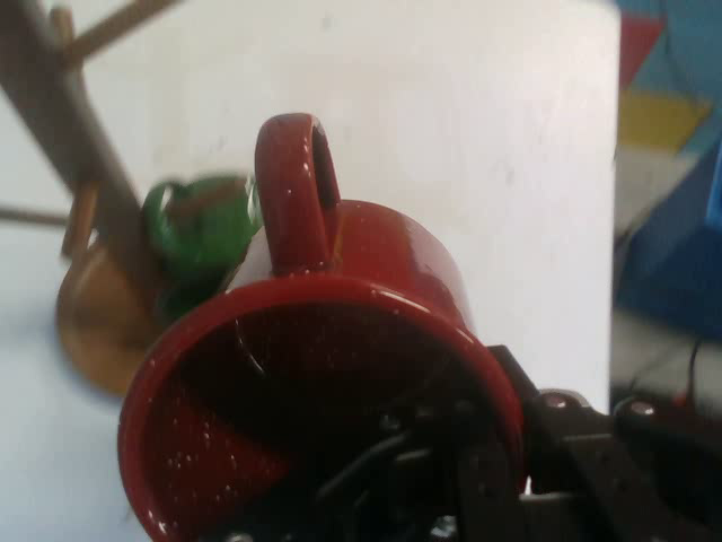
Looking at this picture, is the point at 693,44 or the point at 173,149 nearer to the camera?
the point at 173,149

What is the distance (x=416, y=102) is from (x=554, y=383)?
262 mm

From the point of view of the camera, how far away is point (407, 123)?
57.8cm

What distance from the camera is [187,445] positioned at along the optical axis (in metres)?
0.169

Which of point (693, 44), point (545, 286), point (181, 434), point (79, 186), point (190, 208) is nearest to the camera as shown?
point (181, 434)

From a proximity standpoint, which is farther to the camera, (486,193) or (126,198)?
(486,193)

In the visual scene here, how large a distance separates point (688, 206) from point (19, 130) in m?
0.952

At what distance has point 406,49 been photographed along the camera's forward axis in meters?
0.612

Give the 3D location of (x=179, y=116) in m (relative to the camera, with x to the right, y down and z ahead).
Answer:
(-0.150, -0.127, 0.566)

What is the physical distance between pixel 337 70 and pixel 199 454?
1.571 ft

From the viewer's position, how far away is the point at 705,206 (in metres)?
1.004

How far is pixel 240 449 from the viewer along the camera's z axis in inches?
7.09

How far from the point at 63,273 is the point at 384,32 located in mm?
343

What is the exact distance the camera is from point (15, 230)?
513mm

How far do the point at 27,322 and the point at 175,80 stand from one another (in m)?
0.232

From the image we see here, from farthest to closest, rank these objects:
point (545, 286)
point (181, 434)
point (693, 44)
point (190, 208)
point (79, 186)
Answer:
point (693, 44) > point (545, 286) > point (190, 208) > point (79, 186) > point (181, 434)

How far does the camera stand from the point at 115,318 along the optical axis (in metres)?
0.469

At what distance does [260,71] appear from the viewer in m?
0.589

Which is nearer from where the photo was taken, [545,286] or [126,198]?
[126,198]

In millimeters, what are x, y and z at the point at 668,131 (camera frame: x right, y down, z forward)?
(601, -272, 1350)

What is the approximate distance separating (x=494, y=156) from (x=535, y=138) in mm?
41

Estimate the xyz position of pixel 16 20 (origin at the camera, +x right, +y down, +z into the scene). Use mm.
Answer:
(-111, -80, 221)

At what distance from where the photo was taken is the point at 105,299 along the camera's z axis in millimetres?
471
